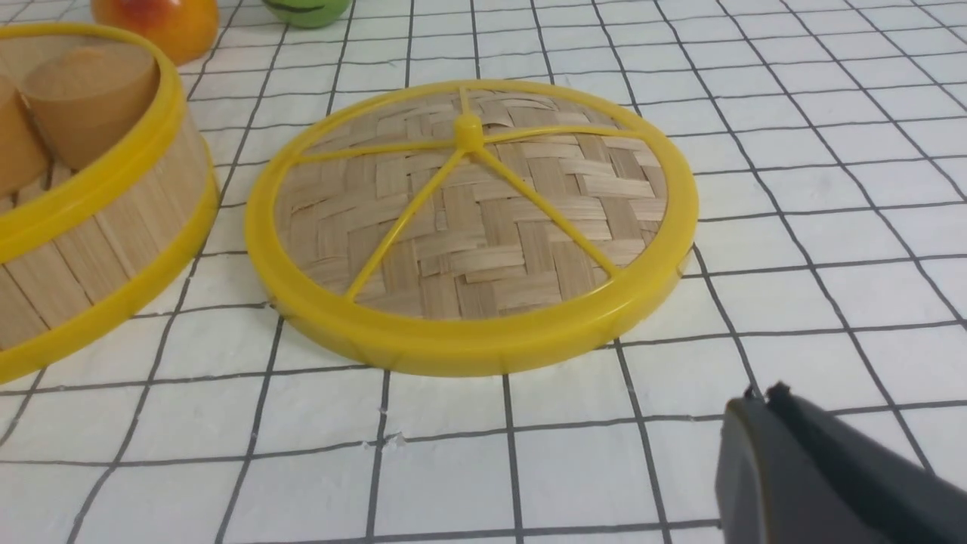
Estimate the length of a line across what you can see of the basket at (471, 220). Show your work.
Physical size ≈ 20.8 cm
Opposite edges: (246, 228), (694, 228)
Size in the image = 694 - 246 = 448 px
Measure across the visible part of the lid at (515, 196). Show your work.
Physical size ≈ 18.6 cm
Opposite edges: (278, 236), (661, 172)
Size in the image = √((661 - 278)² + (236 - 172)²) = 388 px
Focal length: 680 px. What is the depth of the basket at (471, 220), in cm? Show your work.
Distance from the camera = focal length · physical size / size in the image = 680 · 20.8 / 448 = 31.6 cm
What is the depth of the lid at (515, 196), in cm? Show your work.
Distance from the camera = focal length · physical size / size in the image = 680 · 18.6 / 388 = 32.6 cm
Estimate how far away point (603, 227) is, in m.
0.306
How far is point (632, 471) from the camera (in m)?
0.244
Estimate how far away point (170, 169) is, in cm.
31.7
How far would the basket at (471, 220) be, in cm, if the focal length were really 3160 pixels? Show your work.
Distance from the camera = focal length · physical size / size in the image = 3160 · 20.8 / 448 = 146.7 cm
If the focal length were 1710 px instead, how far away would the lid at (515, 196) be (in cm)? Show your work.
Distance from the camera = focal length · physical size / size in the image = 1710 · 18.6 / 388 = 82.0 cm
